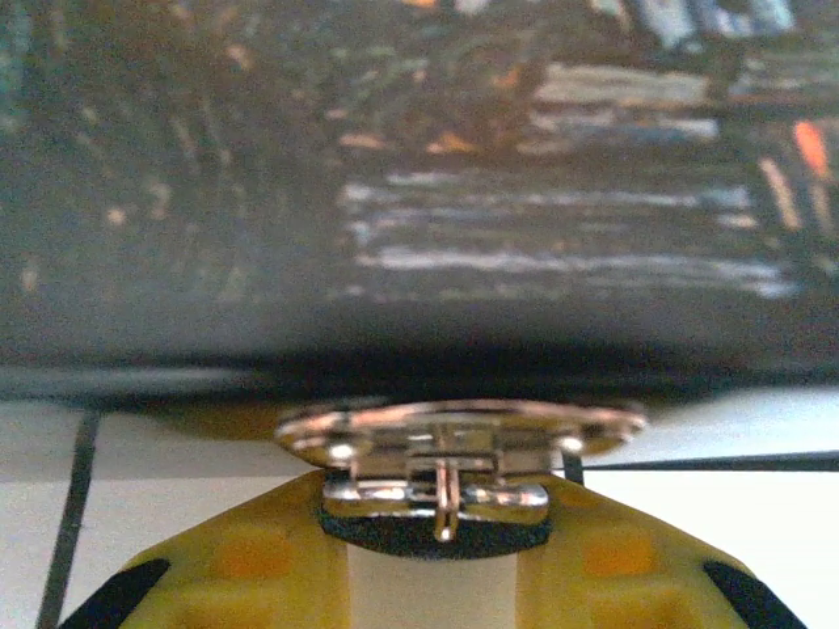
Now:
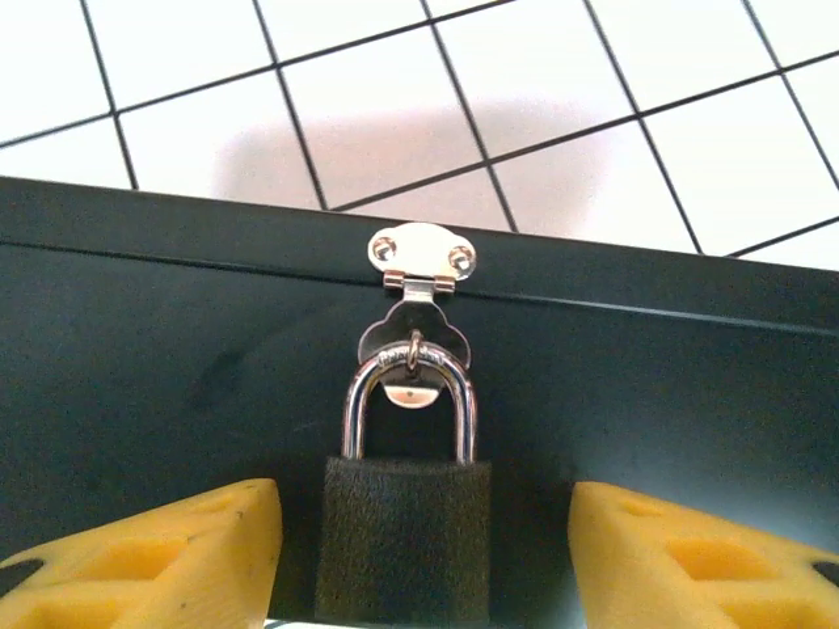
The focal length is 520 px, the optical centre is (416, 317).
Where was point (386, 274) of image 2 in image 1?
moved
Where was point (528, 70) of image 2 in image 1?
out of view
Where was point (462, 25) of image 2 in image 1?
out of view
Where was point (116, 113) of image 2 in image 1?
out of view
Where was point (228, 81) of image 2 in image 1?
out of view
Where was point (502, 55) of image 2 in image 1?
out of view
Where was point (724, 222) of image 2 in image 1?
out of view
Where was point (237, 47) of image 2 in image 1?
out of view
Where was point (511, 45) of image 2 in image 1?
out of view
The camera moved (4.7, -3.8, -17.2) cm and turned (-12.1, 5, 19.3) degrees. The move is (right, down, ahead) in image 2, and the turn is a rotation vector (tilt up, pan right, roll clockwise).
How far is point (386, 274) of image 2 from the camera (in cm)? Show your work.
In image 1: it moved, so can't triangulate
Depth by eye ≈ 10.6 cm
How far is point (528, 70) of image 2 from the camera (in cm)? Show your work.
In image 1: out of view, so can't triangulate
Depth by eye ≈ 31.9 cm
